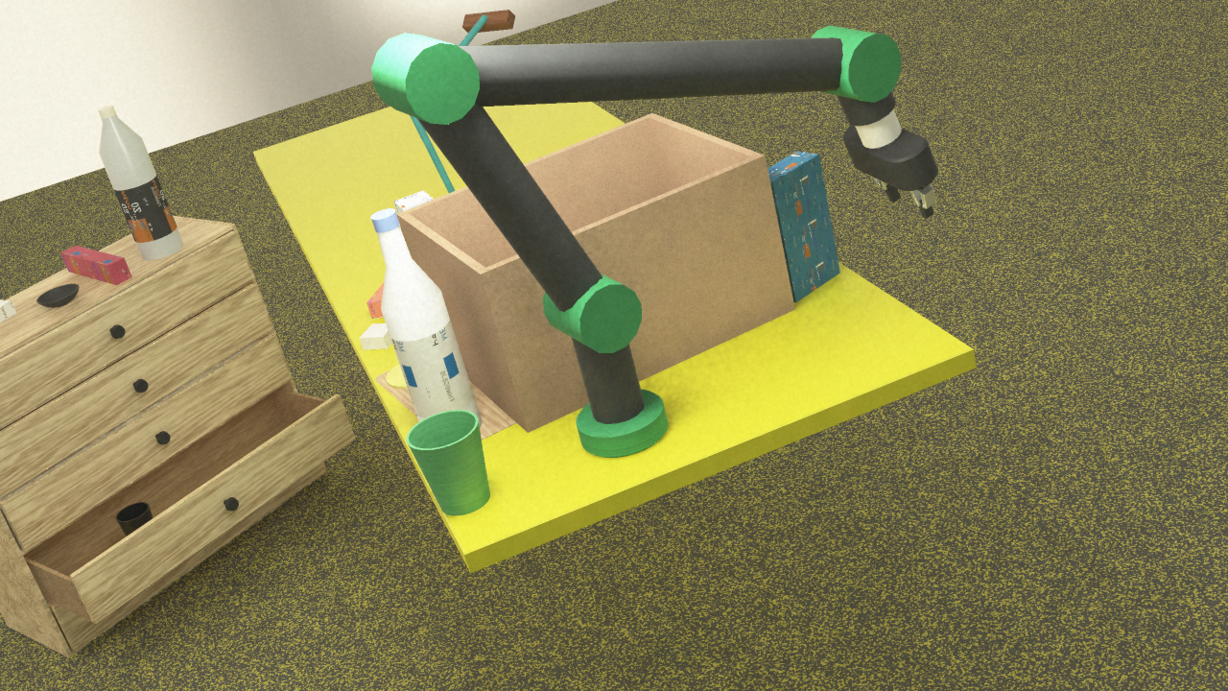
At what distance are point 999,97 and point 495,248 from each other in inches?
110.73

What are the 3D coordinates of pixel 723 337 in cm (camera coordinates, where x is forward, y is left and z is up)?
(191.8, -14.2, 1.1)

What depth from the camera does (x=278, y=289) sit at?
4.426 m

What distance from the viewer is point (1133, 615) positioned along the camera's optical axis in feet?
7.639

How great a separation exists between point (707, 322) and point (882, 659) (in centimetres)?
77.6

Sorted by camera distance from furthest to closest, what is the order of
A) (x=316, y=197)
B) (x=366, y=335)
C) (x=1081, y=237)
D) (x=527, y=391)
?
(x=1081, y=237), (x=316, y=197), (x=366, y=335), (x=527, y=391)

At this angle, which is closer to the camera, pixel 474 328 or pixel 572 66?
pixel 572 66

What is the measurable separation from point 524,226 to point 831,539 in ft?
4.254

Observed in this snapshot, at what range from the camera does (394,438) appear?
3421mm

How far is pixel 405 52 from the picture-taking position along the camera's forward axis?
4.845 feet

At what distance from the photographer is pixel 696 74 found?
5.385ft

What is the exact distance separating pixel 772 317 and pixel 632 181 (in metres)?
0.319

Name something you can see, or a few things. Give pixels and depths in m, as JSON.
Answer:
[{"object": "bottle", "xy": [420, 328], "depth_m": 1.775}, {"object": "block", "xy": [376, 338], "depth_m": 2.141}]

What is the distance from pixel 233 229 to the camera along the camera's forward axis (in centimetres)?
307.8

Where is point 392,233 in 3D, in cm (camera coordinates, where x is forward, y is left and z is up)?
(174.6, 26.1, 13.2)

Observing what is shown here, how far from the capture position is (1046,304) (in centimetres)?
327.0

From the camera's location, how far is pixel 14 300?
2.970 metres

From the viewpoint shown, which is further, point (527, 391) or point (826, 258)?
point (826, 258)
